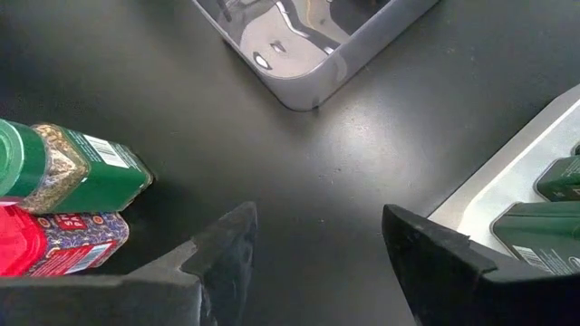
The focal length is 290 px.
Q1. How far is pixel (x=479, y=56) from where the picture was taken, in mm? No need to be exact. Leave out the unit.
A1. 238

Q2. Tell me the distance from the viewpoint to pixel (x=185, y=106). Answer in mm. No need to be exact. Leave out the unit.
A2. 262

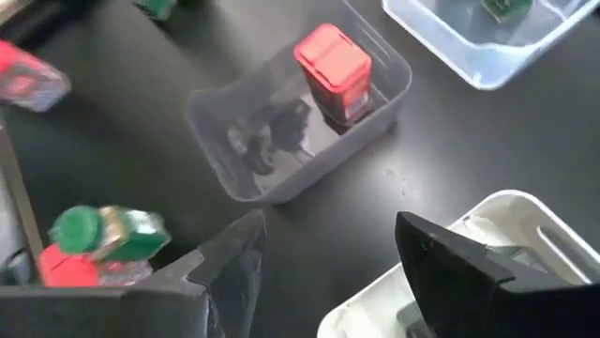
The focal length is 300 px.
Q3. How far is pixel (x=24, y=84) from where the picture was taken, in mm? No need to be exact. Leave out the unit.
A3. 445

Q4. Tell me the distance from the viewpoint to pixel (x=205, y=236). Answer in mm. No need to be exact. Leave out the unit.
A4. 379

